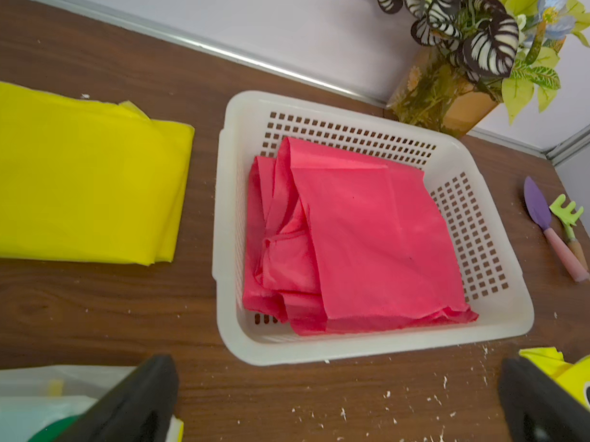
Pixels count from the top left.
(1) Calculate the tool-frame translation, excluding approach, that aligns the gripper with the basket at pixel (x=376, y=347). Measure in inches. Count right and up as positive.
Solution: (1.2, -6.0)
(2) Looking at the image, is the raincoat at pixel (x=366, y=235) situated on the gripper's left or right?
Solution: right
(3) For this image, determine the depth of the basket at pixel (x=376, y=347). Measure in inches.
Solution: 10.6
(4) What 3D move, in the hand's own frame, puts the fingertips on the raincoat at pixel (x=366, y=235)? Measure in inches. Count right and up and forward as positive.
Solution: (1.3, -5.6, 9.6)
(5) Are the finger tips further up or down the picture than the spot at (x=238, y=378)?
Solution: up
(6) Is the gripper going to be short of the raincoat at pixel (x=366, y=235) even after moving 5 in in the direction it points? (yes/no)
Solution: yes
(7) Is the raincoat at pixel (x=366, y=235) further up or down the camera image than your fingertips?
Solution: up
